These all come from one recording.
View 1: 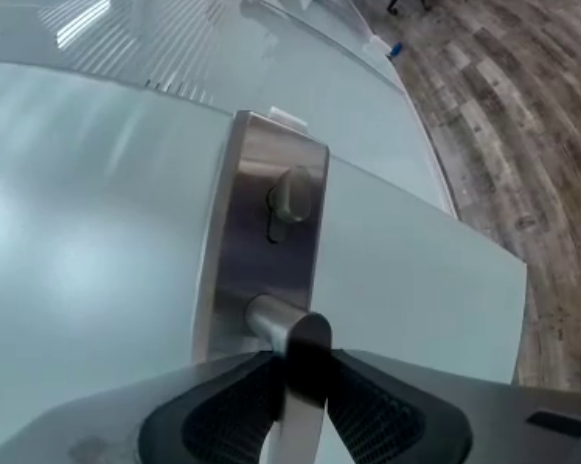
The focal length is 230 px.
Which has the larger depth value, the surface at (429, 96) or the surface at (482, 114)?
surface at (429, 96)

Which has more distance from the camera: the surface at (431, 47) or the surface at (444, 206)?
surface at (431, 47)

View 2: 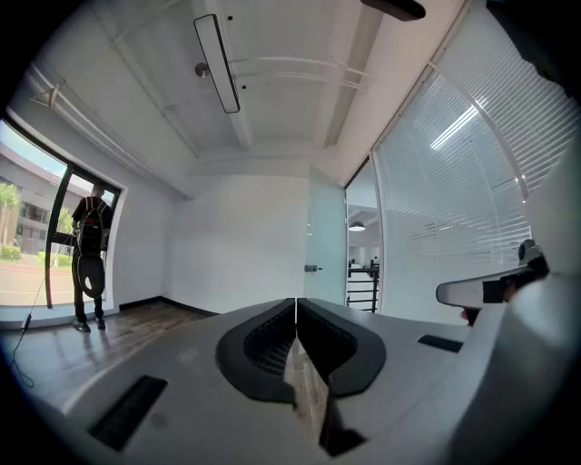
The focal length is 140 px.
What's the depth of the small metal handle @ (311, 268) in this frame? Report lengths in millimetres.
1461

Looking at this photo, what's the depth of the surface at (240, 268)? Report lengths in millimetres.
1984

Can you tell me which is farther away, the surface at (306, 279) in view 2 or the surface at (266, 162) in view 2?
surface at (266, 162) in view 2

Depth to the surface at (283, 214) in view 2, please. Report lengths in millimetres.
2170

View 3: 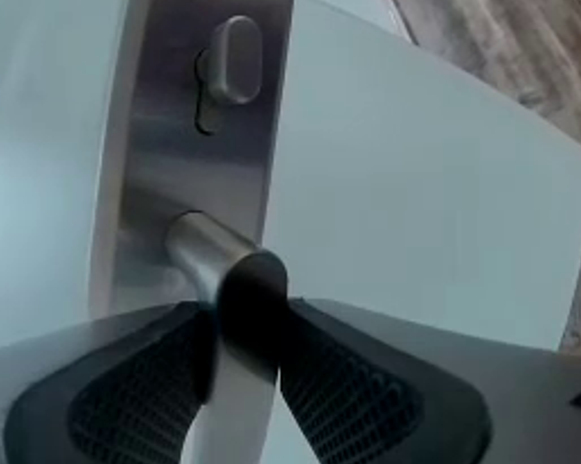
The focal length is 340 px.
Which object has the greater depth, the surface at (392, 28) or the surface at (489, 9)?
surface at (392, 28)

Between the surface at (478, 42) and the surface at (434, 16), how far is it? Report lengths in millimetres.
203

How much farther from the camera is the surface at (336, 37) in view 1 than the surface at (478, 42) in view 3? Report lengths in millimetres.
201

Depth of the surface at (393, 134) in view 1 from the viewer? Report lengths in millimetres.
917

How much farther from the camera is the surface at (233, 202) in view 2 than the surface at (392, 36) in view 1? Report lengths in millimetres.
690

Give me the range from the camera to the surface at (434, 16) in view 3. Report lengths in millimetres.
1009

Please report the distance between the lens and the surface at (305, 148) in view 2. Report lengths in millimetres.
2528

